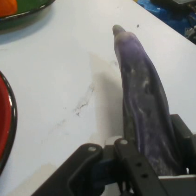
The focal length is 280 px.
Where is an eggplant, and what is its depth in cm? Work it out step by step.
Location: (144, 107)
Endpoints: (122, 106), (165, 95)
Size in pixels = sqrt((165 - 122)^2 + (106 - 95)^2) = 44 px
True size: about 2.9 cm
Depth = focal length * true size / size in pixels = 280 * 2.9 / 44 = 18.5 cm
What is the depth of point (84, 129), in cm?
24.5
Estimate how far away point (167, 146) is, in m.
0.160
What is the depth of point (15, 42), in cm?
34.2
